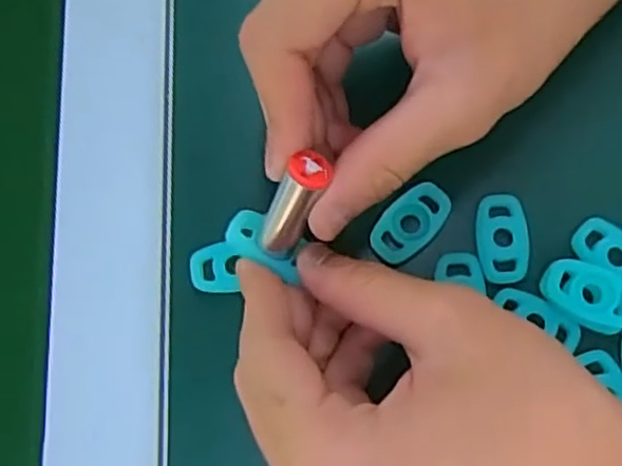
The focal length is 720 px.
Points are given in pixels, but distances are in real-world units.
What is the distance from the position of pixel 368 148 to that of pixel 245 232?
5.2 cm

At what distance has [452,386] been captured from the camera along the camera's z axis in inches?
7.26

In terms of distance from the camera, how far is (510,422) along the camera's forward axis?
178 mm

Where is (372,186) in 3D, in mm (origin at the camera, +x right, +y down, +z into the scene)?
(18, -14, 216)

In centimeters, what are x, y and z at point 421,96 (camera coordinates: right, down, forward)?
(3.3, -4.0, 21.1)

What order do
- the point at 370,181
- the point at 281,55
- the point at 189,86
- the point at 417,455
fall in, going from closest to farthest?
the point at 417,455, the point at 281,55, the point at 370,181, the point at 189,86

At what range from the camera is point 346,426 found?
0.588 feet

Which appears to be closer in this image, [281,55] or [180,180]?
[281,55]

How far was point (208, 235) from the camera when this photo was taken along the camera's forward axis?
1.319 feet

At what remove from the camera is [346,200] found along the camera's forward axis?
0.709 feet

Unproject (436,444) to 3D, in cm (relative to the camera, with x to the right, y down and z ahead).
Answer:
(3.1, 5.2, 17.5)

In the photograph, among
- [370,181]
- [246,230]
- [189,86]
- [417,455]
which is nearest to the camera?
[417,455]

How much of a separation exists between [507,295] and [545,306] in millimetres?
13

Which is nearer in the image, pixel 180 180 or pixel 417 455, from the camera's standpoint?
pixel 417 455

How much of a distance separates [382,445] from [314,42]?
10.6cm

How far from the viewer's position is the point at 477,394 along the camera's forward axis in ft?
0.59

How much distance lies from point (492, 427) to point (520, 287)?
0.287 feet

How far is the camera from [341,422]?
0.592 feet

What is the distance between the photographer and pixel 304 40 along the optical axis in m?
0.19

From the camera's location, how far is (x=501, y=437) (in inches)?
6.96

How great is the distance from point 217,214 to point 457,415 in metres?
0.25

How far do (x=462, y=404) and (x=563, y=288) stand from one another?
0.283 ft
